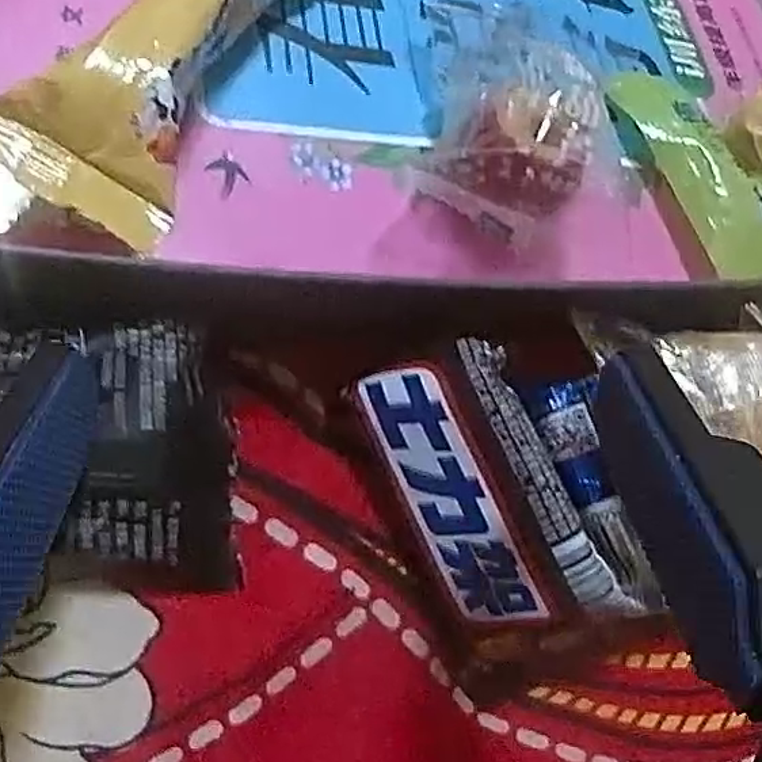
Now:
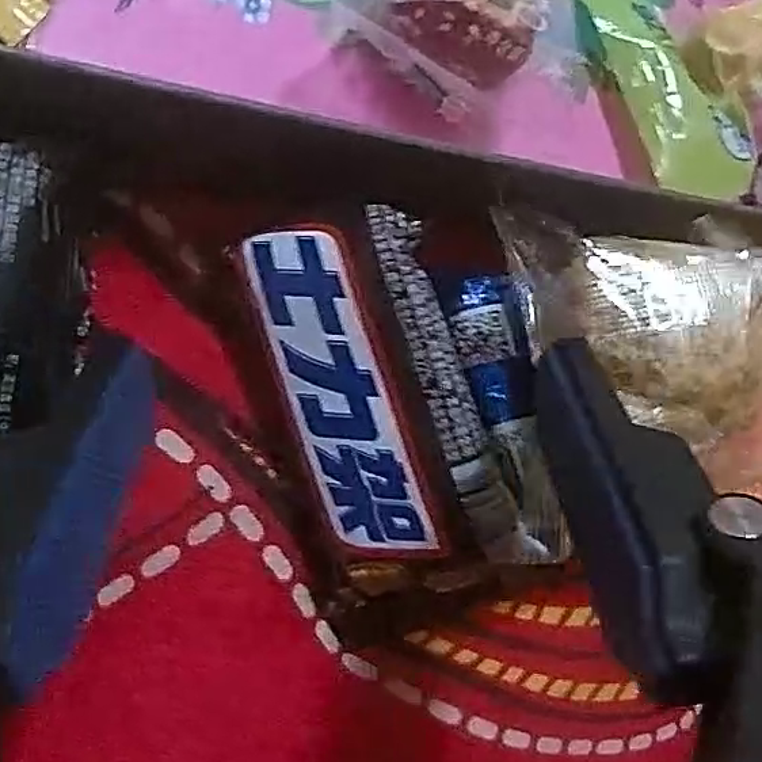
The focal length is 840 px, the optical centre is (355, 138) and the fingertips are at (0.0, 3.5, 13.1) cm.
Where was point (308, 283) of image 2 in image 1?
[416, 412]
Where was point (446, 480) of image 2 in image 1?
[549, 558]
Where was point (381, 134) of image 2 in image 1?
[463, 282]
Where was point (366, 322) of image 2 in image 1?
[468, 437]
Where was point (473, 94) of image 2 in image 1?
[536, 226]
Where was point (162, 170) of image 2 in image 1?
[279, 331]
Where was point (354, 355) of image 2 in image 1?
[461, 466]
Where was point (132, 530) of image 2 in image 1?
[290, 631]
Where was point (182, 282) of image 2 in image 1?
[310, 424]
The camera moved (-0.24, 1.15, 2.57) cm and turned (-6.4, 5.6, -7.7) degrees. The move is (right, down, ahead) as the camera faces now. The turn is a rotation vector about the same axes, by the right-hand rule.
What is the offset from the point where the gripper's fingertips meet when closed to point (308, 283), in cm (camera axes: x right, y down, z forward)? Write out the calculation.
Same point in image 1: (416, 412)
Lens distortion: too large to triangulate
Depth by eye ≈ 12.7 cm
Right of the camera = (x - centre x) · depth / focal length = (308 - 355) · 12.7 / 840 = -0.7 cm
Down from the camera = (y - centre y) · depth / focal length = (283 - 138) · 12.7 / 840 = 2.2 cm
From the fingertips = (right, down, depth) - fingertips = (-0.7, 2.2, 12.7) - (0.0, 3.5, 13.1) = (-0.7, -1.3, -0.4) cm
Would the fingertips close on that exact spot? maybe
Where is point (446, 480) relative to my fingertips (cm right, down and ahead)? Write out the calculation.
Same point in image 1: (549, 558)
Lens distortion: too large to triangulate
Depth by eye ≈ 11.8 cm
Right of the camera ≈ 1.4 cm
Down from the camera ≈ 5.1 cm
From the fingertips = (right, down, depth) - fingertips = (1.4, 5.1, 11.8) - (0.0, 3.5, 13.1) = (1.4, 1.6, -1.3) cm
Would the fingertips close on that exact spot? maybe
